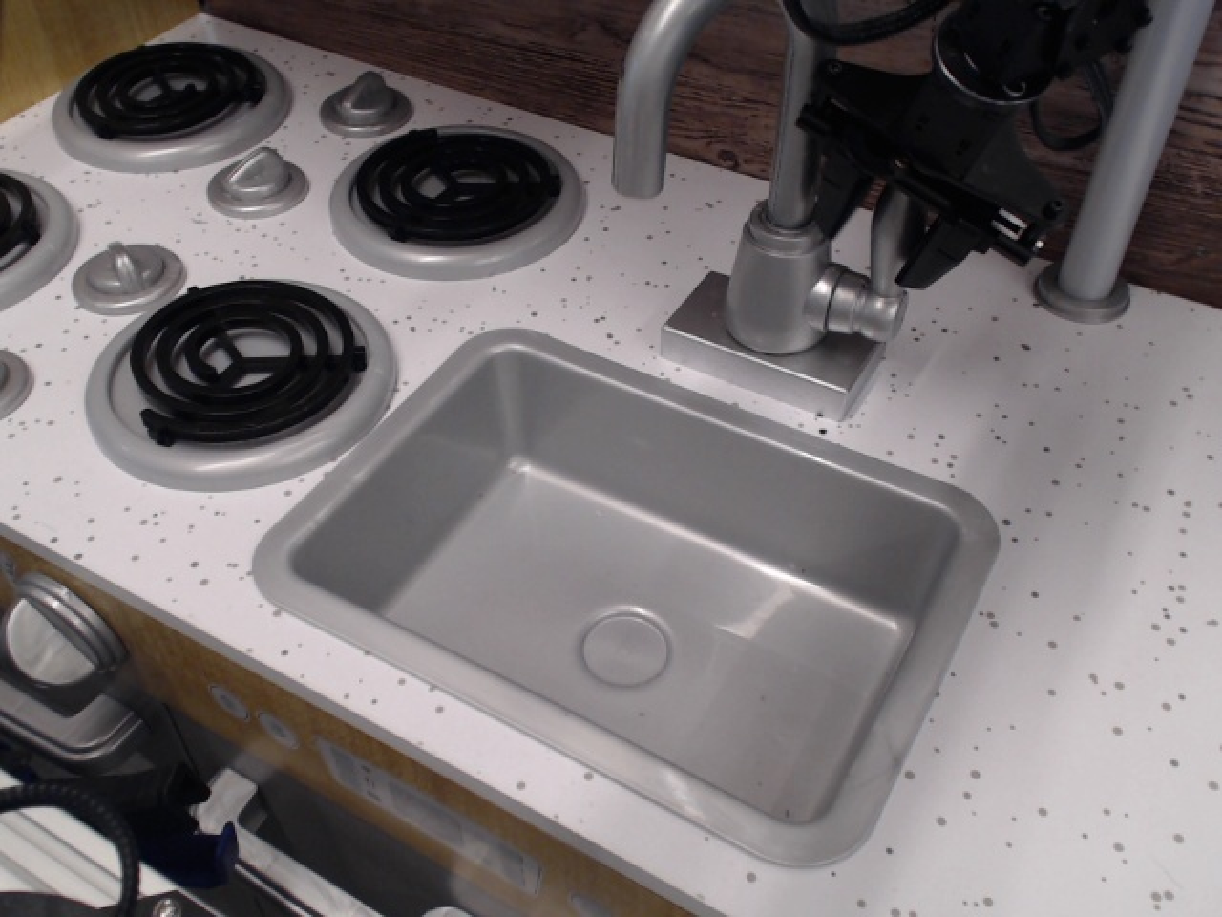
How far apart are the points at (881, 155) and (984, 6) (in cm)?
8.2
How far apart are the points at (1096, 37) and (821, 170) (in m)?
0.12
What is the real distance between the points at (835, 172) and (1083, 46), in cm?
10.8
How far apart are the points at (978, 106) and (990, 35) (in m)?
0.02
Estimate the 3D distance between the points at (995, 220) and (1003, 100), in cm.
6.4
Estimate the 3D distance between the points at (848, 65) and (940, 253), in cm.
7.7
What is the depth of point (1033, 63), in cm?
35.5
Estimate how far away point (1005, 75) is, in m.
0.35
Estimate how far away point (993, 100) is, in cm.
36.2
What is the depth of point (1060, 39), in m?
0.35
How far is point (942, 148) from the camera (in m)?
0.40
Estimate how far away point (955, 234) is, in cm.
42.3
